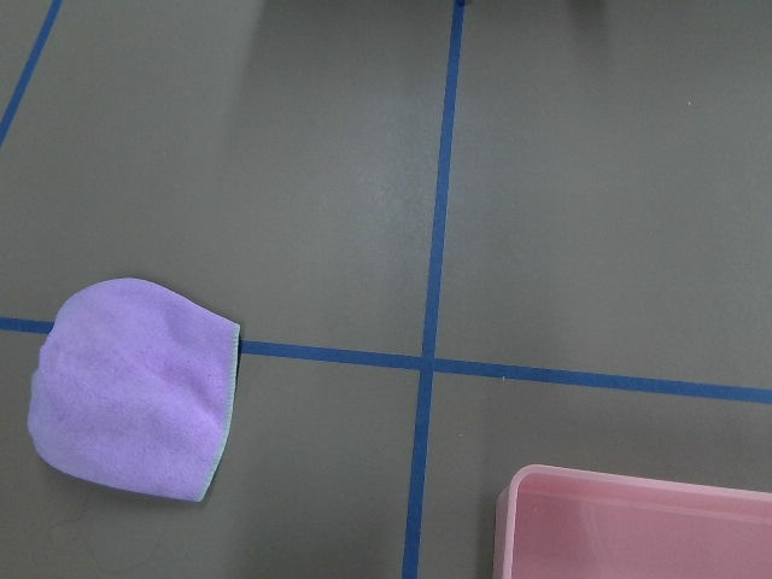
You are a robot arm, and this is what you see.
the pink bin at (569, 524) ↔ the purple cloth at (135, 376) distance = 315mm
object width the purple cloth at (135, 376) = 131mm
